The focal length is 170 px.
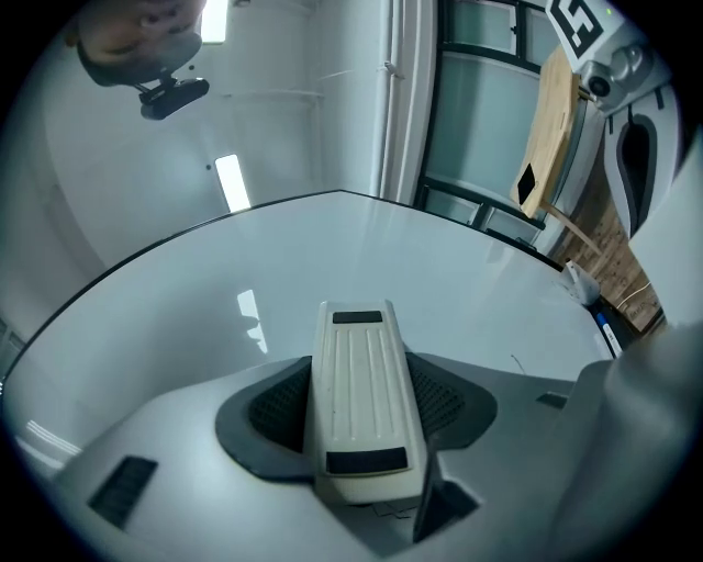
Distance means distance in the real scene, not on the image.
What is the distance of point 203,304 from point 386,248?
24.6 centimetres

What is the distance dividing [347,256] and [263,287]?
0.377 feet

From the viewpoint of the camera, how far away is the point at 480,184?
1534 millimetres

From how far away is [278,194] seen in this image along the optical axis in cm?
200.3

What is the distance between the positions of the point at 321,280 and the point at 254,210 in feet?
1.094

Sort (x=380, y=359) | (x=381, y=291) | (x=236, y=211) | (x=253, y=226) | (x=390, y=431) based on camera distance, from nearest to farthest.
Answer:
(x=390, y=431) → (x=380, y=359) → (x=381, y=291) → (x=253, y=226) → (x=236, y=211)

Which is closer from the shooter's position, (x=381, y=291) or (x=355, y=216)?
(x=381, y=291)

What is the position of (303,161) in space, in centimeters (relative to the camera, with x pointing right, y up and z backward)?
(-68.9, 165.3, -196.1)

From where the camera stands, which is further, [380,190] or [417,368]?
[380,190]

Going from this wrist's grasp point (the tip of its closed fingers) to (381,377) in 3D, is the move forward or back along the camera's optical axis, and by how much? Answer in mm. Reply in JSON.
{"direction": "back", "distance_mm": 32}

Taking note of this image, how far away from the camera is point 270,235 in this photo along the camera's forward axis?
0.835ft

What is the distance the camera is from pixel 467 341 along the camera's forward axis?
13.3 centimetres

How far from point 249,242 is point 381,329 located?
9.54 inches

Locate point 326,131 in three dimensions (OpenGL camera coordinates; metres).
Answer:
(-0.342, 1.924, -1.686)

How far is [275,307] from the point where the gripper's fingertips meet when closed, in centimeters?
9.1

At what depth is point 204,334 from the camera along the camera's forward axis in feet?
0.357

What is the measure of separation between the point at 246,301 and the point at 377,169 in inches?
67.48

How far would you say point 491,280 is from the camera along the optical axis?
0.219 meters

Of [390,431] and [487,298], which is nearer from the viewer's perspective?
[390,431]

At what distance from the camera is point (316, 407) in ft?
0.212

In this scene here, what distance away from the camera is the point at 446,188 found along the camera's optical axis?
5.918 ft

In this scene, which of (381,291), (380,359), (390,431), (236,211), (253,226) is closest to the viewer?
(390,431)

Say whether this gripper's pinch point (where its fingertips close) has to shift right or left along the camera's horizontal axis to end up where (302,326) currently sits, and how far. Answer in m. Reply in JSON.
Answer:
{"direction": "left", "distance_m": 0.050}

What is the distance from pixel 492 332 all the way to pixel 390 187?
6.518 feet

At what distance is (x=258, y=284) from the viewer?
16.3cm

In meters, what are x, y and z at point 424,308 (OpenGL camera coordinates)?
(0.073, -0.029, -0.161)

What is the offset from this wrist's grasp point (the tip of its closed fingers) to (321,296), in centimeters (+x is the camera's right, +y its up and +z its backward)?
(-4.0, 3.8, -5.0)
